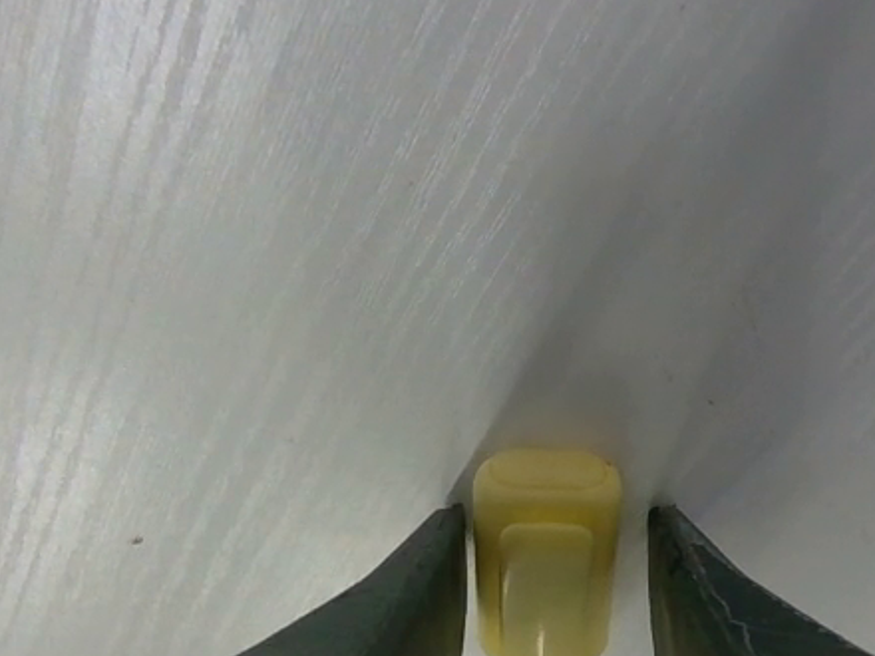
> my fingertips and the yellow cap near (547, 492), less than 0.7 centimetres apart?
no
